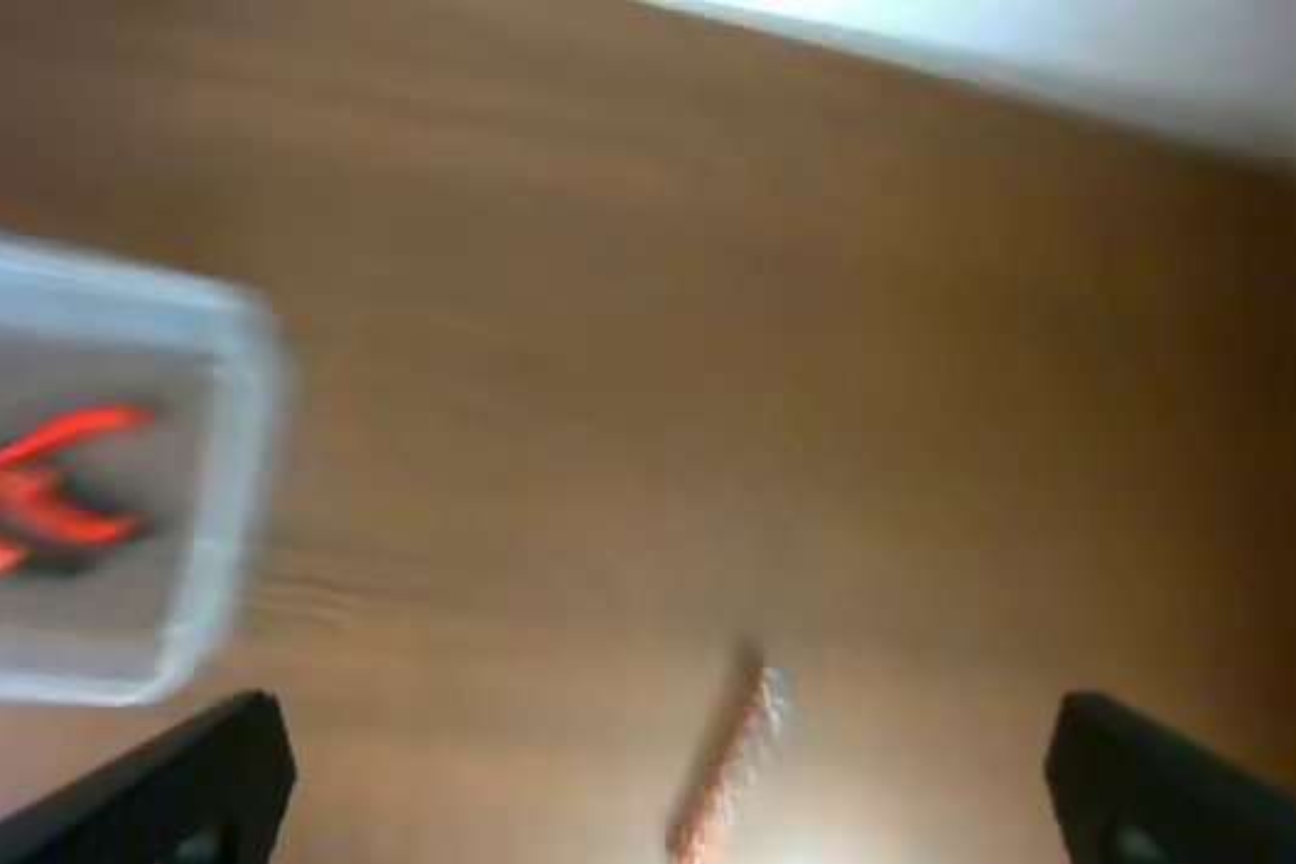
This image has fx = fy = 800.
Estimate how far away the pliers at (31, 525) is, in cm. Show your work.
Real size ~ 7.1 cm
Edges: (7, 445), (46, 572)
Size in the image = sqrt((46 - 7)**2 + (572 - 445)**2) = 133 px
Distance = focal length * real size / size in the image = 800 * 7.1 / 133 = 42.7 cm
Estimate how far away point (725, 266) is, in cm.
50.9
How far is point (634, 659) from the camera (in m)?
0.464
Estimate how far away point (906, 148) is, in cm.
54.5
